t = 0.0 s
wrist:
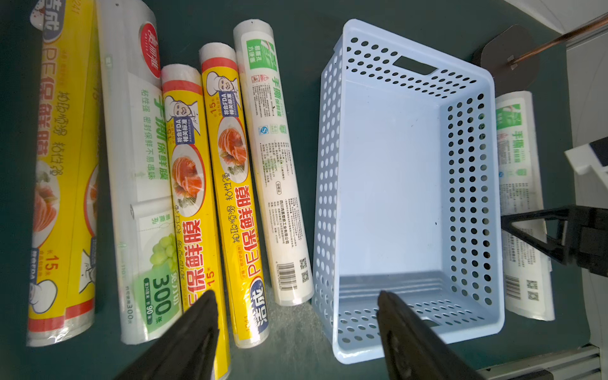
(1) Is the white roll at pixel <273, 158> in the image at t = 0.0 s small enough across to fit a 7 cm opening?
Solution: Yes
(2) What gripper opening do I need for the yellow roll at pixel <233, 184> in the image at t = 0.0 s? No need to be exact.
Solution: 4 cm
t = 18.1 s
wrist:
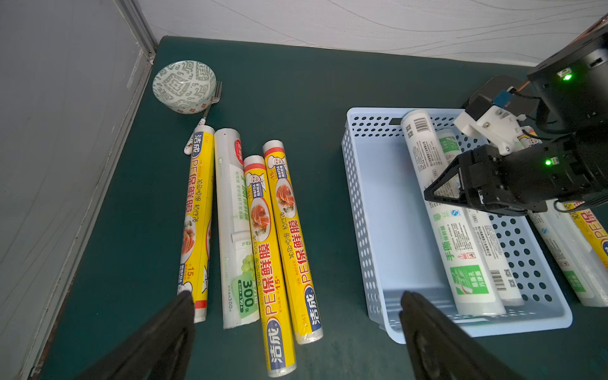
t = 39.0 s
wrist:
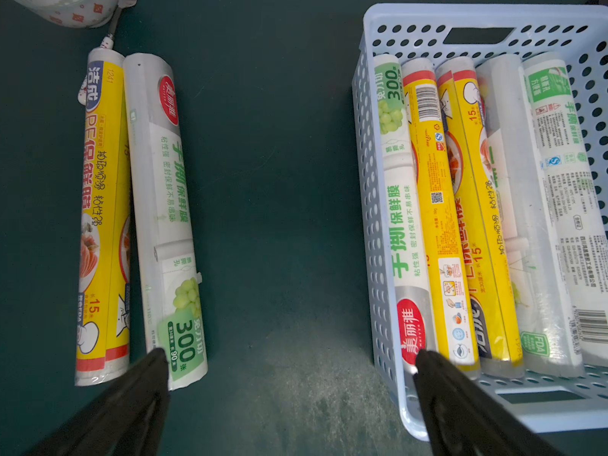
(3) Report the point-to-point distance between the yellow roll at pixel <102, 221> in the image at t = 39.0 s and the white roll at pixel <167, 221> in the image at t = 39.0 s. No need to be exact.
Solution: 6 cm
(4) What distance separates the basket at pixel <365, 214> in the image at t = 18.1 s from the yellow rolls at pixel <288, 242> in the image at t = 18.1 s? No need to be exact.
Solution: 12 cm
